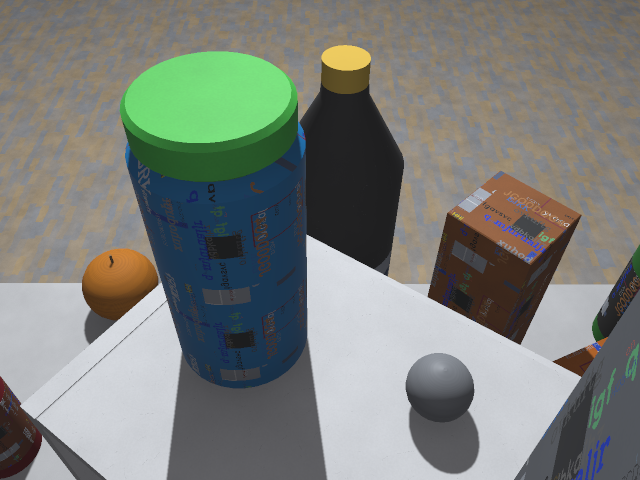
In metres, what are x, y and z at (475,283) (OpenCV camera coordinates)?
(0.122, 0.034, 0.454)

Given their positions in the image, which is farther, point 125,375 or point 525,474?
point 125,375

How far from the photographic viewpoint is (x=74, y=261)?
146.5 cm

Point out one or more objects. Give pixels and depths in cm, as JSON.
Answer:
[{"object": "box", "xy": [501, 254], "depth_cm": 41.6}, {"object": "ball", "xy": [440, 387], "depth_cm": 24.2}]

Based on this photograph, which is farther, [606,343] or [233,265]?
[233,265]

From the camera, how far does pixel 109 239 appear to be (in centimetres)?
151.8

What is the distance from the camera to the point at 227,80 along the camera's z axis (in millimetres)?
192

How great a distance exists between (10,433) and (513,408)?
391mm

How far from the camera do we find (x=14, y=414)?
0.46 m

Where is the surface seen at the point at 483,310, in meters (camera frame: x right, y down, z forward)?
(0.131, 0.056, 0.464)

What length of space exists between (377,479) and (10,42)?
2469 millimetres

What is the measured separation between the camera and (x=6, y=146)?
1.78 meters

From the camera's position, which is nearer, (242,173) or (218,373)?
(242,173)

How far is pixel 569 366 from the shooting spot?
46.3cm

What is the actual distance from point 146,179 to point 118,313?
40.8 centimetres

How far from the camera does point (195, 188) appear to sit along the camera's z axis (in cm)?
18.0

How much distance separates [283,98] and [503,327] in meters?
0.33

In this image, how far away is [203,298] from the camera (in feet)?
0.71
